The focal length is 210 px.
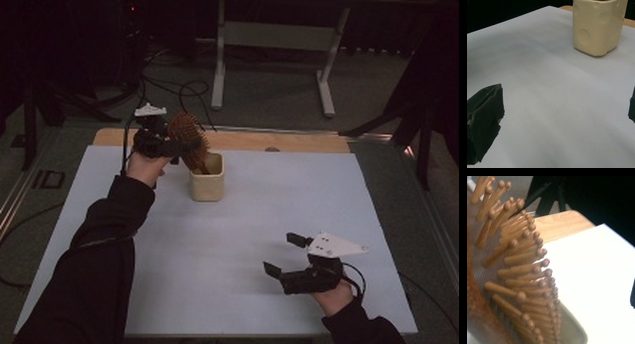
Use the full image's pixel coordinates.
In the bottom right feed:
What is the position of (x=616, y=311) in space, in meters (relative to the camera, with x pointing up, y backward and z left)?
(-0.089, -0.386, -0.109)

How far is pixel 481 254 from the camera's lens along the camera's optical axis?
73mm

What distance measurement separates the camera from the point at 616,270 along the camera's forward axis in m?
0.467

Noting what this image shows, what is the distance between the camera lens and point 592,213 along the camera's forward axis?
1370mm

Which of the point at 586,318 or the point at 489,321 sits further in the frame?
the point at 586,318

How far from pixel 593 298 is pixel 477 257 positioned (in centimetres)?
33.6

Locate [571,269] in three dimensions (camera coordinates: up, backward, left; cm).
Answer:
(-1.7, -41.4, -3.7)

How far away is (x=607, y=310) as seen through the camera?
1.241 feet

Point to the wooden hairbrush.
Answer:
(470, 270)

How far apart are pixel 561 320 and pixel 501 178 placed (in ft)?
6.163

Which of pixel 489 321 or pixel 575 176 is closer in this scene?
pixel 489 321

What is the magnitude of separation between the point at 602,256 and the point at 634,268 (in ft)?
0.247

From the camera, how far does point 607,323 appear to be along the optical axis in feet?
1.179

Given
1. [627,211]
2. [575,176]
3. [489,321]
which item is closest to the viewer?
[489,321]

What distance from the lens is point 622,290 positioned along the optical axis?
16.97 inches

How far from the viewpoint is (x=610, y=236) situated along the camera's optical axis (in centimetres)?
56.0

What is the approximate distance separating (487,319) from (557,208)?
5.509 ft

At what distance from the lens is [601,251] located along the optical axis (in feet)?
1.626
